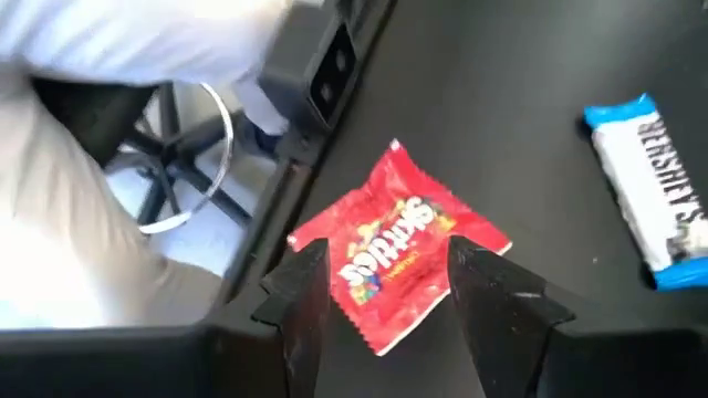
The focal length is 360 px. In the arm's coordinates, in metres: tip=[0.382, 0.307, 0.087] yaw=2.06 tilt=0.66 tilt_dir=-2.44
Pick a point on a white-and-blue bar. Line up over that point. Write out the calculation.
White-and-blue bar: pixel (655, 191)
Spot straight below the gripper: (397, 275)
Gap right in the picture ≈ 0.124 m
Gap up in the picture ≈ 0.039 m
Picture right, in the arm's axes = (cos(yaw), sin(yaw)) = (cos(2.06), sin(2.06)) = (-0.470, 0.883)
Picture up, in the arm's axes = (-sin(yaw), cos(yaw)) = (-0.883, -0.470)
Move = gap right × picture right + gap up × picture up = 0.124 × (-0.470, 0.883) + 0.039 × (-0.883, -0.470) = (-0.093, 0.091) m
Target = tip + move = (0.382, 0.307) + (-0.093, 0.091) = (0.289, 0.398) m
Length of the move = √((-0.093)² + 0.091²) = 0.130 m
Lined up to begin with (within 0.02 m)? 0.130 ≥ 0.02, so no
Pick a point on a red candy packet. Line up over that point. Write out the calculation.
Red candy packet: pixel (401, 249)
Spot straight below the gripper: (397, 275)
Gap right in the picture ≈ 0.002 m
Gap up in the picture ≈ 0.012 m
Picture right, in the arm's axes = (cos(yaw), sin(yaw)) = (cos(2.06), sin(2.06)) = (-0.470, 0.883)
Picture up, in the arm's axes = (-sin(yaw), cos(yaw)) = (-0.883, -0.470)
Move = gap right × picture right + gap up × picture up = 0.002 × (-0.470, 0.883) + 0.012 × (-0.883, -0.470) = (-0.012, -0.004) m
Target = tip + move = (0.382, 0.307) + (-0.012, -0.004) = (0.370, 0.303) m
Length of the move = √((-0.012)² + (-0.004)²) = 0.013 m
Lined up to begin with (within 0.02 m)? 0.013 < 0.02, so yes
